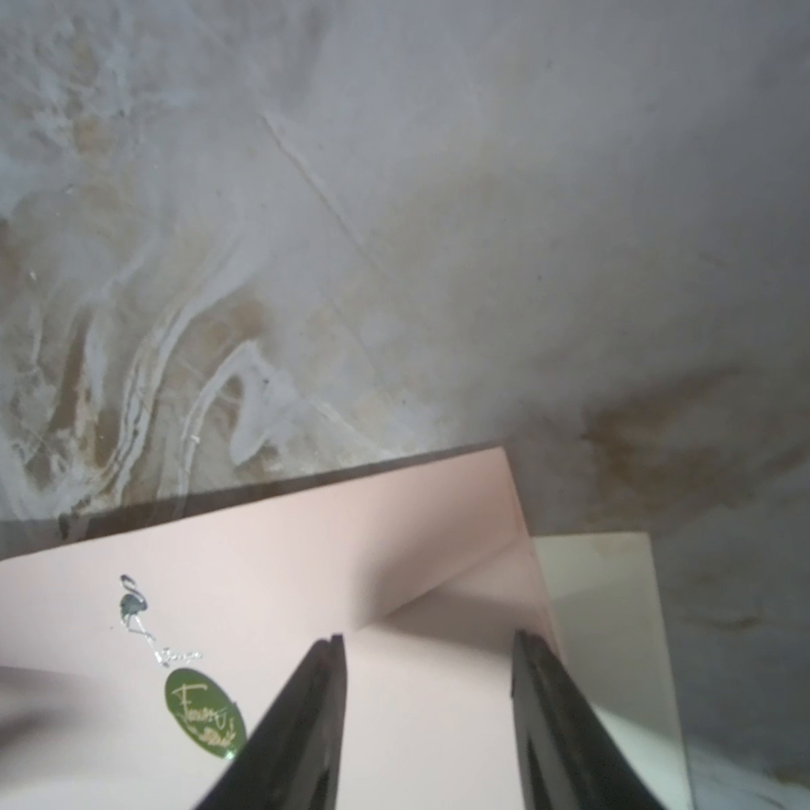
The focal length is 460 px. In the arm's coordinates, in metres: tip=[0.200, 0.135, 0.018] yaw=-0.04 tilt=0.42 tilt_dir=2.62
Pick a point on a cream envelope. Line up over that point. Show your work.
Cream envelope: at (395, 561)
Where the gripper would land: (442, 637)
Gap right in the picture ~ -0.011 m
Gap up in the picture ~ 0.016 m
Picture right, in the arm's axes = (cos(yaw), sin(yaw)) = (cos(-0.04), sin(-0.04)) = (0.999, -0.040)
Picture up, in the arm's axes = (-sin(yaw), cos(yaw)) = (0.040, 0.999)
Move = gap right * picture right + gap up * picture up = -0.011 * (0.999, -0.040) + 0.016 * (0.040, 0.999) = (-0.010, 0.016) m
Target = tip + move = (0.200, 0.135) + (-0.010, 0.016) = (0.190, 0.151) m
Distance to move = sqrt((-0.010)**2 + 0.016**2) = 0.019 m
Lined up before the move (within 0.02 m)? 0.019 < 0.02, so yes
